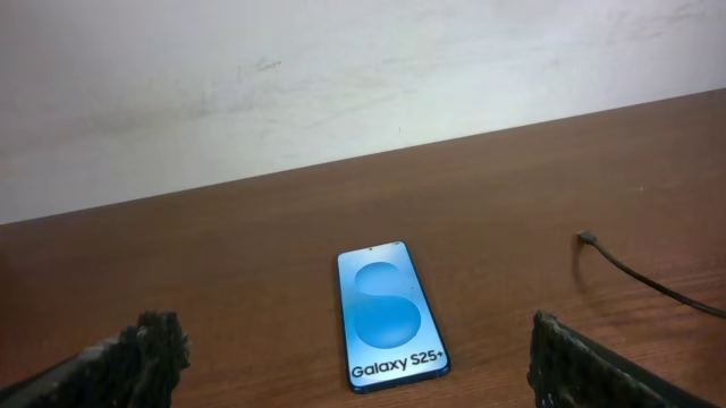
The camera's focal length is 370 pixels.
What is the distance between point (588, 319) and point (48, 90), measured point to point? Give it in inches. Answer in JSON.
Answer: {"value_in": 28.2}
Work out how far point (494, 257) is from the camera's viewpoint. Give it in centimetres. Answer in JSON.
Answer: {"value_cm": 36.0}
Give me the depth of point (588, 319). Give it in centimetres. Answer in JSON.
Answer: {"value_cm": 28.4}
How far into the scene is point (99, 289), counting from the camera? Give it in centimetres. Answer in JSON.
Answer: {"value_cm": 41.3}
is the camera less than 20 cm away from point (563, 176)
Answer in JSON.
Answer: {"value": false}
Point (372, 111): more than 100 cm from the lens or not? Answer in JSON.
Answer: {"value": false}
